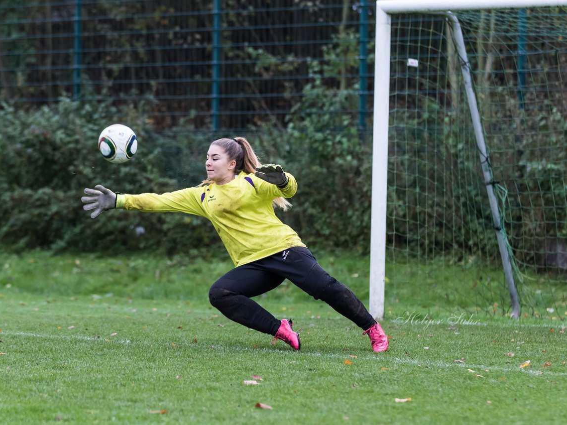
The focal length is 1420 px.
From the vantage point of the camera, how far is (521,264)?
61.0 feet

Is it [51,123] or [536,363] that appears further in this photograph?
[51,123]

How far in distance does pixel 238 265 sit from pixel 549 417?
4.26 metres

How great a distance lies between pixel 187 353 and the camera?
10.7 meters

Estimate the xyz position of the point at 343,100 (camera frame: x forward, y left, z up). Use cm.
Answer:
(2616, -110, 206)

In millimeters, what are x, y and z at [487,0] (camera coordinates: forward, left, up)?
(14235, -2044, 2121)

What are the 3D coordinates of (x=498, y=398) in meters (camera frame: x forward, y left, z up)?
(8.09, -1.22, -1.06)

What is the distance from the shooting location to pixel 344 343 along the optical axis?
468 inches

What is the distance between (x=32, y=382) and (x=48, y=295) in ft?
45.4

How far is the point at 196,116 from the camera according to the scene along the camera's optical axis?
2891cm

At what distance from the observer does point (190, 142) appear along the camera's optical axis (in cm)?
2718

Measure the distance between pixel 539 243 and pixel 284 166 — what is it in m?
6.48

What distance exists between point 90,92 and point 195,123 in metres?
2.35

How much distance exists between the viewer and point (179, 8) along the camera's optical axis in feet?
97.8

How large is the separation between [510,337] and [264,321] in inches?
107

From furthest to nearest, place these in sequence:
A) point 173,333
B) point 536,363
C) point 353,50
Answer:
1. point 353,50
2. point 173,333
3. point 536,363

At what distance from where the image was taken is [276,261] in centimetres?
1096

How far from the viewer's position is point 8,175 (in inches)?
1100

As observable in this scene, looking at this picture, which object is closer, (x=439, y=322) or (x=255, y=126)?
(x=439, y=322)

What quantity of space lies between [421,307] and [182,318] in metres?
3.83

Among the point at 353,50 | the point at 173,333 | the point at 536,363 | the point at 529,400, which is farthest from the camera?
the point at 353,50

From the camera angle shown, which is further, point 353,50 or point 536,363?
point 353,50

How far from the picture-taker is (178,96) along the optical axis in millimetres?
29367
